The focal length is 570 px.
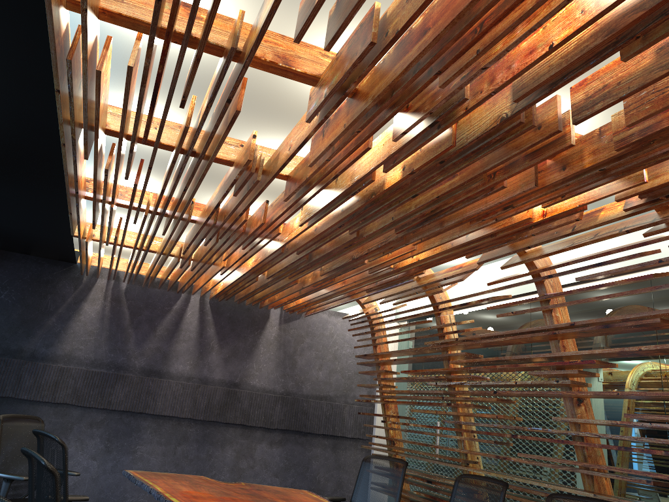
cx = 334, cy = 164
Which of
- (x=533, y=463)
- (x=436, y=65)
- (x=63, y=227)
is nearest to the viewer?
(x=436, y=65)

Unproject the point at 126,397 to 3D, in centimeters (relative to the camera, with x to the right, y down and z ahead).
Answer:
(-278, 310, 767)

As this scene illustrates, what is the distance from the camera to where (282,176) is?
4.21 meters

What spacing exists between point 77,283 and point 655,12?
25.7ft

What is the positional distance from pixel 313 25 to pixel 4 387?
6.66 meters

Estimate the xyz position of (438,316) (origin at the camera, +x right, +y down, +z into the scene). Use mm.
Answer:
(1120, 1622, 6157)

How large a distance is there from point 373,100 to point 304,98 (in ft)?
4.65

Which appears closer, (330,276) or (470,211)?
(470,211)

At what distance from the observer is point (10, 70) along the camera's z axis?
3121 mm

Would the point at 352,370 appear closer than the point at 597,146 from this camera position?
No

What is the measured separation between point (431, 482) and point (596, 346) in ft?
7.22

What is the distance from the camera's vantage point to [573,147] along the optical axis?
3277mm

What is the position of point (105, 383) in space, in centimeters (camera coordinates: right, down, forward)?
(-305, 290, 763)

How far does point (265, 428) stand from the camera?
820 centimetres

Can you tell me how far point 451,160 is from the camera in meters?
3.29

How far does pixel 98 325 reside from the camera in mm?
7847

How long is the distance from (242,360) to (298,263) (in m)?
3.31

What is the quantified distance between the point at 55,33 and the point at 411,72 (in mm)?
1596

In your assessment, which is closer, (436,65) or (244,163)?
(436,65)

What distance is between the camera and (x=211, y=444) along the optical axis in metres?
7.88

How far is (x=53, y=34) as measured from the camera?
8.34ft

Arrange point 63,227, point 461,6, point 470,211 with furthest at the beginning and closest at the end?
1. point 63,227
2. point 470,211
3. point 461,6

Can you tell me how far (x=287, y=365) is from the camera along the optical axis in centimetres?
862
